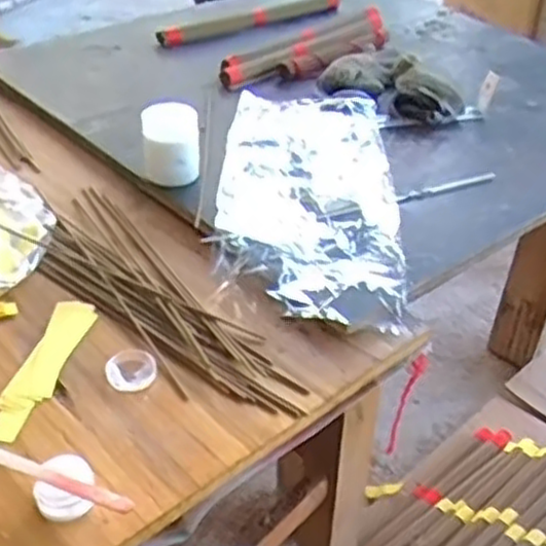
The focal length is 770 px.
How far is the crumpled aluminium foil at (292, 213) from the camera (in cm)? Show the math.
Endpoints: (350, 96), (350, 330)
Actual size ≈ 23.9 cm
Size in the image = 330 − 96 = 234 px
Distance from the camera = focal length × actual size ÷ size in the image = 770 × 23.9 ÷ 234 = 78.6 cm
